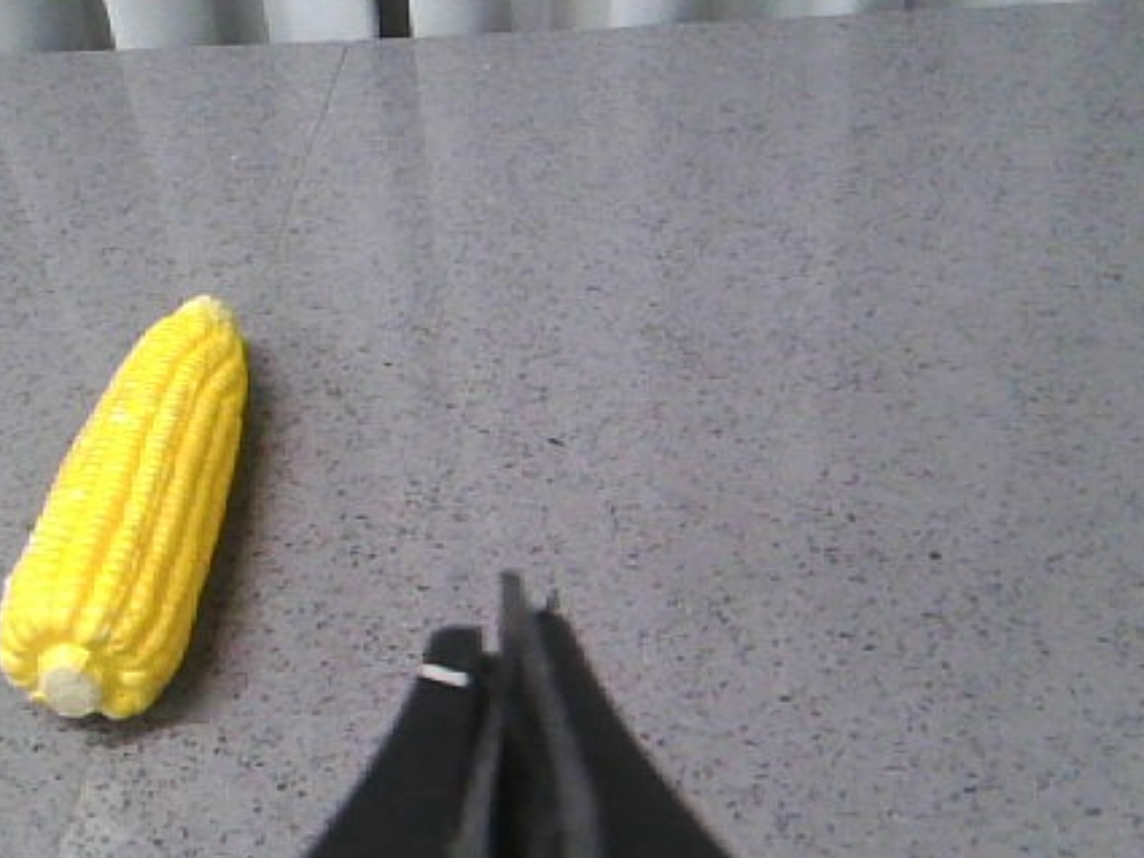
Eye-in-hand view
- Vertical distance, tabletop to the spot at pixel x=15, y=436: 0 cm
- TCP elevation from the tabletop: 19 cm
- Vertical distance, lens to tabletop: 29 cm
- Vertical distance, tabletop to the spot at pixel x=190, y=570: 3 cm
